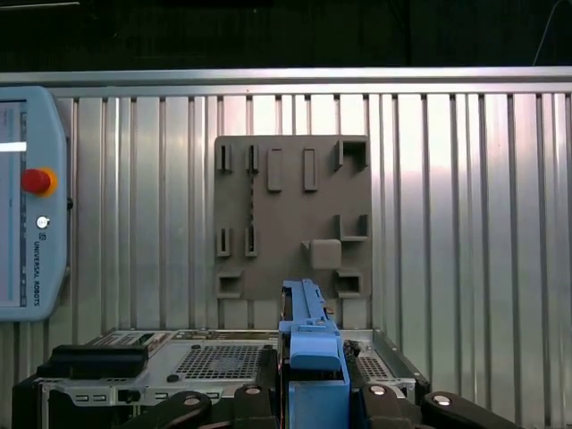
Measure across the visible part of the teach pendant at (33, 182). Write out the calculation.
Real size ≈ 29.1 cm
Endpoints: (33, 87), (33, 321)
Size in the image = 321 - 87 = 234 px
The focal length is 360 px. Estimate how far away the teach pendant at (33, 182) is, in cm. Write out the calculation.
Distance from the camera = focal length * real size / size in the image = 360 * 29.1 / 234 = 44.8 cm
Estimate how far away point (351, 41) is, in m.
1.30
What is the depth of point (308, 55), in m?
1.30
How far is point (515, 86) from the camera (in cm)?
48.0
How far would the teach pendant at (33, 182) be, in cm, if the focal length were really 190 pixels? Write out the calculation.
Distance from the camera = focal length * real size / size in the image = 190 * 29.1 / 234 = 23.6 cm
